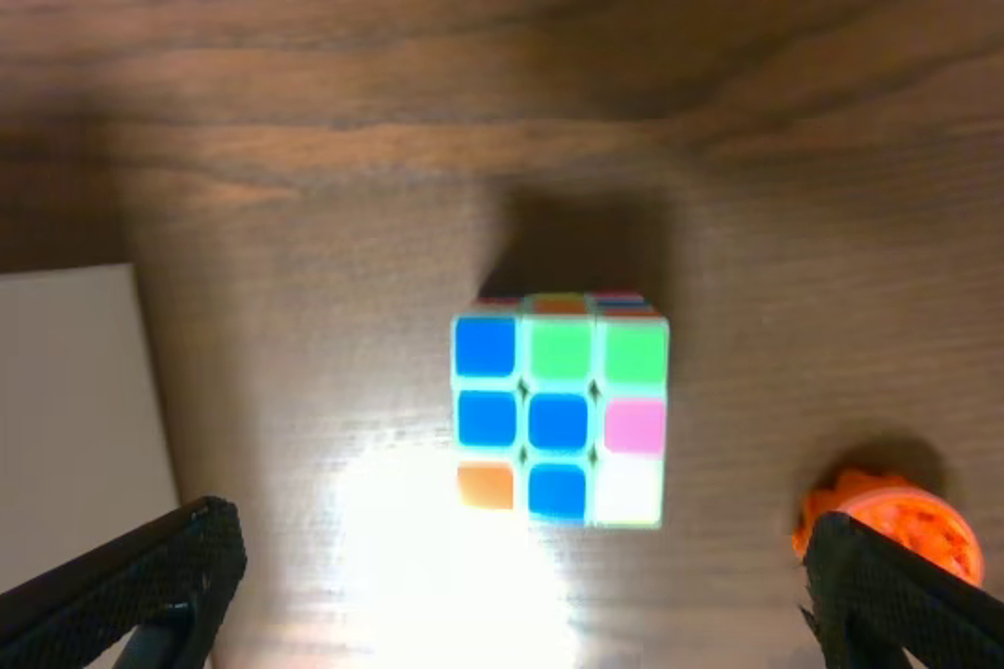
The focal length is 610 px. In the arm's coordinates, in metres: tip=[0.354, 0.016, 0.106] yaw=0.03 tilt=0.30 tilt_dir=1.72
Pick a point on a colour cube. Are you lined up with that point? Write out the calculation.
Colour cube: pixel (558, 355)
Going straight down, the gripper lands at: (527, 435)
Offset right in the picture ≈ 0.008 m
Offset up in the picture ≈ 0.022 m
Picture right, in the arm's axes = (cos(yaw), sin(yaw)) = (cos(0.03), sin(0.03)) = (1.000, 0.030)
Picture up, in the arm's axes = (-sin(yaw), cos(yaw)) = (-0.030, 1.000)
Move = offset right × picture right + offset up × picture up = 0.008 × (1.000, 0.030) + 0.022 × (-0.030, 1.000) = (0.007, 0.022) m
Goal = tip + move = (0.354, 0.016) + (0.007, 0.022) = (0.361, 0.038) m
Length of the move = √(0.007² + 0.022²) = 0.023 m
Lined up (within 0.02 m)? 0.023 ≥ 0.02, so no
